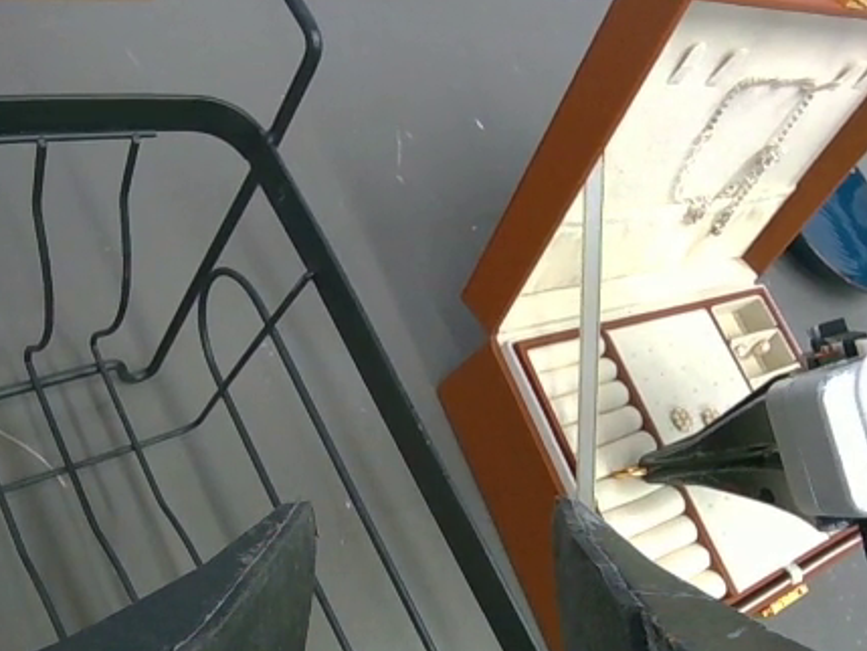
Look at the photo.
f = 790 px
How far would the fingers have to move in a straight line to touch the box lid?
31 cm

In which lateral direction, left or right, does the brown box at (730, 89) sit relative to the gripper?
Right

Along the approach direction, how far must the gripper still advance to reach the brown box?
26 cm

